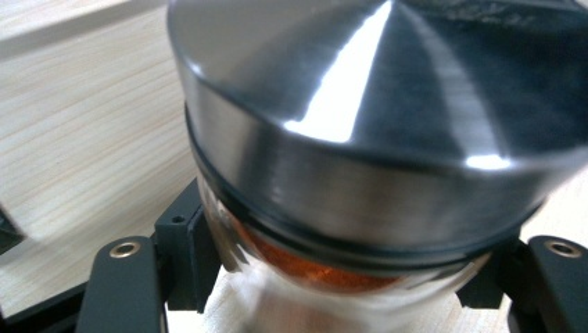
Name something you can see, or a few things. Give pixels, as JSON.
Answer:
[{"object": "glass jar", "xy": [326, 278]}, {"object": "wide shiny metal lid", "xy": [375, 104]}]

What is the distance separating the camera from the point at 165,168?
137 millimetres

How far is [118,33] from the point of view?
0.677 ft

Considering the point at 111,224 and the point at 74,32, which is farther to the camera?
the point at 74,32

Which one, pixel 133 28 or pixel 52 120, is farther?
pixel 133 28

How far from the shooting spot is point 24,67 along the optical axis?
178 mm

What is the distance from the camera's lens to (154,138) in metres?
0.148

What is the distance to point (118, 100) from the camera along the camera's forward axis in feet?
0.540

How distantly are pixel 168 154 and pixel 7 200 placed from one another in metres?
0.065

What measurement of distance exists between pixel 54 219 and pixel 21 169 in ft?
0.111

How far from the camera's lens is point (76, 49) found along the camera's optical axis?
193 mm

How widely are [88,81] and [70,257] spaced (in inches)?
4.33

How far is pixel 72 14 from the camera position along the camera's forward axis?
220 millimetres

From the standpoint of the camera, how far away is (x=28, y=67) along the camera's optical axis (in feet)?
0.586

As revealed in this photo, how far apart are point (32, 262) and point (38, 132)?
7.0cm

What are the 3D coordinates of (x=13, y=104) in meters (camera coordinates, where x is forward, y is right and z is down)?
(0.157, -0.148, -0.033)

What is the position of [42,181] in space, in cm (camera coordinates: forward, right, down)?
(13.0, -11.0, 0.6)
